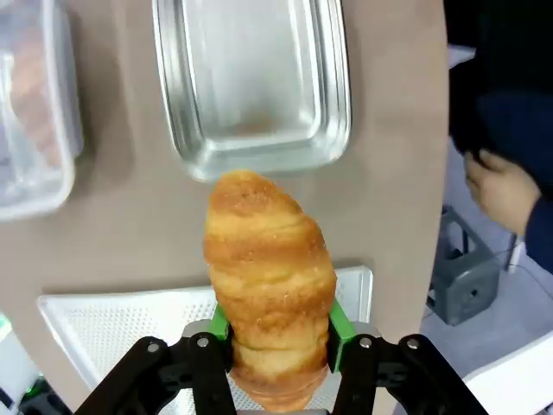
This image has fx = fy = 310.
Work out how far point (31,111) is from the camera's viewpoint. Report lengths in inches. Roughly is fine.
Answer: Maybe 8 inches.
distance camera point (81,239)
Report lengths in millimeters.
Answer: Close to 288 millimeters.
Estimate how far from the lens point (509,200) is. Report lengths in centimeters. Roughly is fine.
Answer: It's roughly 33 centimeters from the lens.
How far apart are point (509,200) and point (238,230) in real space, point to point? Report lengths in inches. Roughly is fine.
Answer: About 15 inches, straight-line.
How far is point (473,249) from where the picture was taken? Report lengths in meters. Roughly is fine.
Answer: About 1.08 meters from the camera.
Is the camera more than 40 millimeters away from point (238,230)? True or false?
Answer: True.
